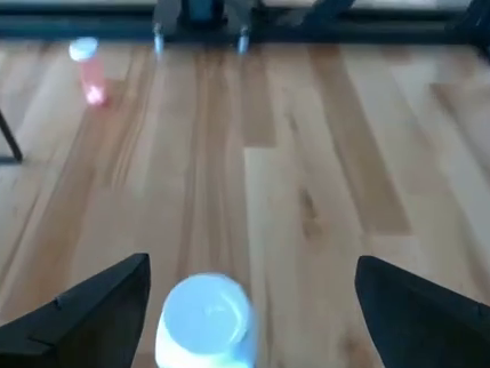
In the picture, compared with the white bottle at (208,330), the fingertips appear higher.
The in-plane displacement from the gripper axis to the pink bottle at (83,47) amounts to 15 cm left and 8 cm up.
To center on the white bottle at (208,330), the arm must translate left.
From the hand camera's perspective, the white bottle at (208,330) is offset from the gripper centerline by 5 cm down.
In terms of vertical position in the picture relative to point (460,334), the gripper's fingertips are further up.
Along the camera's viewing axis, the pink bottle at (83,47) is 35 cm out.
